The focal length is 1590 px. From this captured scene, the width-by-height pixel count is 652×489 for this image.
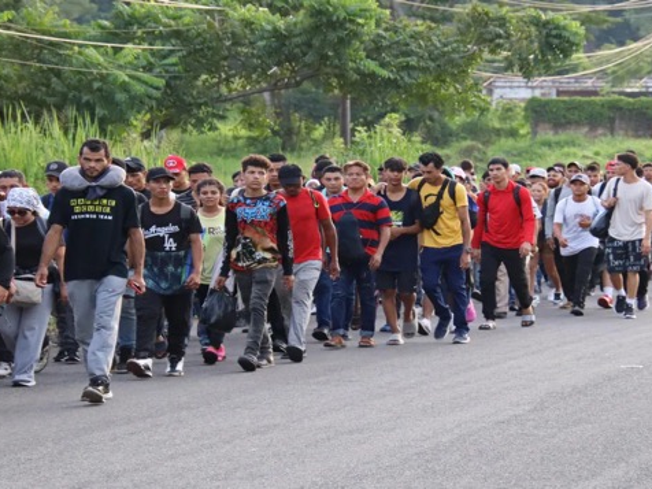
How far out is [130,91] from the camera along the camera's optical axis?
2483 centimetres

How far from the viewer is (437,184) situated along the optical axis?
15.4 m

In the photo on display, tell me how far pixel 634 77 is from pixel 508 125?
15.0 metres

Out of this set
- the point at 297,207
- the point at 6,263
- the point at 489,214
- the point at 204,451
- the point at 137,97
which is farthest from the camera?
the point at 137,97

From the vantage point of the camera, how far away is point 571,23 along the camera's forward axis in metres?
32.0

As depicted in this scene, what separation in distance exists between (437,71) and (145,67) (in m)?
6.70

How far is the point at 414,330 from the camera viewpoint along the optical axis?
1599 cm

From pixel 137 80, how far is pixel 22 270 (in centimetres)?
1317

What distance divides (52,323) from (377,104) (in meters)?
15.8

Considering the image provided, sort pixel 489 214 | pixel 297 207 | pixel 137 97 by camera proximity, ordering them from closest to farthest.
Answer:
pixel 297 207, pixel 489 214, pixel 137 97

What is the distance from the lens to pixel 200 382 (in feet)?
40.6

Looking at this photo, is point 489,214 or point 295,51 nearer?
point 489,214

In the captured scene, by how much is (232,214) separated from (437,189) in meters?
2.93

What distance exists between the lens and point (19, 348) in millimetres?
12570

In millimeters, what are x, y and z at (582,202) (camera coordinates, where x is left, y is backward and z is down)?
(-3051, -18769, -505)

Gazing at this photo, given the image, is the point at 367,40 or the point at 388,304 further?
the point at 367,40

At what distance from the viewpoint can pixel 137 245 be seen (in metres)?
11.4

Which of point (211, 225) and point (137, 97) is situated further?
point (137, 97)

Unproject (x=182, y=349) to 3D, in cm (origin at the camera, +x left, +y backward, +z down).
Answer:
(116, -1292, 86)

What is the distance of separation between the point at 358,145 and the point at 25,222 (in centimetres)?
1731

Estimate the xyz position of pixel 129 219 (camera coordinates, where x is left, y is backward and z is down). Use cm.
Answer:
(140, -1136, -18)

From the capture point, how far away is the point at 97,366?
11270 mm

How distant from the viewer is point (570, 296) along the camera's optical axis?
19.3m
